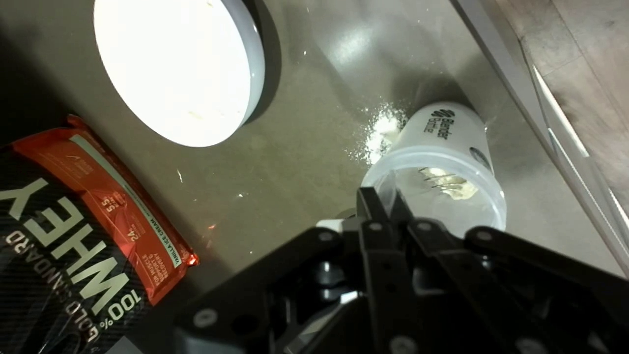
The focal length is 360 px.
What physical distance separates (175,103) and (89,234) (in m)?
0.221

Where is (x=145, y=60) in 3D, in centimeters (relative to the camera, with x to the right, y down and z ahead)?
(-15.8, -10.8, 33.3)

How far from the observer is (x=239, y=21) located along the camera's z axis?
0.284 m

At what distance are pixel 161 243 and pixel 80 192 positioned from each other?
4.77 inches

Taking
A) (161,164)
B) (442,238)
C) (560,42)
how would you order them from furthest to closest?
(560,42) → (161,164) → (442,238)

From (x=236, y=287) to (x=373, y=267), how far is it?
37mm

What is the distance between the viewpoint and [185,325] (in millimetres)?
81

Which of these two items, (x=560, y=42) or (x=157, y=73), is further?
(x=560, y=42)

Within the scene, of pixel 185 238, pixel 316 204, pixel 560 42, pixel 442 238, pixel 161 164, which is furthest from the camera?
pixel 560 42

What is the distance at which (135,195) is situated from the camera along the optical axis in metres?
0.500

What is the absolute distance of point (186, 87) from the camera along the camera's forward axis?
337 millimetres

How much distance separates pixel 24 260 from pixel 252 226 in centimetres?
24.7

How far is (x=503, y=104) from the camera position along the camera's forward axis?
0.968ft

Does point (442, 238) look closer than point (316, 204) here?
Yes

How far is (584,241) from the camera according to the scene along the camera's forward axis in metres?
0.319

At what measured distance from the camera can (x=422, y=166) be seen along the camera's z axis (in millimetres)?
212

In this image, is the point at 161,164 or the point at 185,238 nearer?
the point at 161,164

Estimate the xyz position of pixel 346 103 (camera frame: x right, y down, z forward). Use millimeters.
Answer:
(28, -72, 347)

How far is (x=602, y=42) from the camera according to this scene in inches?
37.05

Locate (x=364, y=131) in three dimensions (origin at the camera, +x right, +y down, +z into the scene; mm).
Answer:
(46, -46, 354)

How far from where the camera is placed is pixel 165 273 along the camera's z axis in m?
0.505

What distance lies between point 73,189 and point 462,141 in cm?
44.6

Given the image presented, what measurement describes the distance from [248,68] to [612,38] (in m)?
1.070
